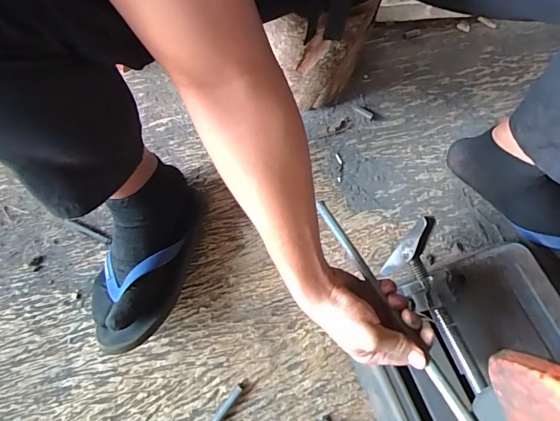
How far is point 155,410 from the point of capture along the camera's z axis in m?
0.523

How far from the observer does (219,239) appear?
23.31 inches

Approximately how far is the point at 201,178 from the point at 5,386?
0.377 m

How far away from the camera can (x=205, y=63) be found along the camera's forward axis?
26.7cm

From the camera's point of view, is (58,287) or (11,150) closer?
(11,150)

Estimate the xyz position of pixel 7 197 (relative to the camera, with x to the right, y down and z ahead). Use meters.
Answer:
(-0.423, -0.021, 0.589)

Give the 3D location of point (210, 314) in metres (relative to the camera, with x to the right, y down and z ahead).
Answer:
(-0.098, 0.141, 0.560)

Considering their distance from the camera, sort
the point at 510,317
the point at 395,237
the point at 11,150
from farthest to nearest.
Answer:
the point at 395,237, the point at 510,317, the point at 11,150

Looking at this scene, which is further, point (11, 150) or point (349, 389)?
point (349, 389)

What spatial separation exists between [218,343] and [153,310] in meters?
0.106

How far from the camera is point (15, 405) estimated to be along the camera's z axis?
0.514 meters

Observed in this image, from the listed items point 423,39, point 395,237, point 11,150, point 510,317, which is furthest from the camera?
point 423,39

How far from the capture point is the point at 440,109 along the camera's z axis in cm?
67.6

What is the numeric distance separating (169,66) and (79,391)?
453 millimetres

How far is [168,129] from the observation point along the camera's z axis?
2.098 ft

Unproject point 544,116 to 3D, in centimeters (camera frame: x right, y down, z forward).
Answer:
(27.4, -10.0, 42.2)

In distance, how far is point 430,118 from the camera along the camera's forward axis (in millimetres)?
668

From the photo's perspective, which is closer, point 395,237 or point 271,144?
point 271,144

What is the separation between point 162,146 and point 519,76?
62.8cm

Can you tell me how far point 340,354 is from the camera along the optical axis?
554 millimetres

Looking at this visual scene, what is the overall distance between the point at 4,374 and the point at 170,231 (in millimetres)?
285

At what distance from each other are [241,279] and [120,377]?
0.658 feet

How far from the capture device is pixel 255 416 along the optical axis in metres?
0.526
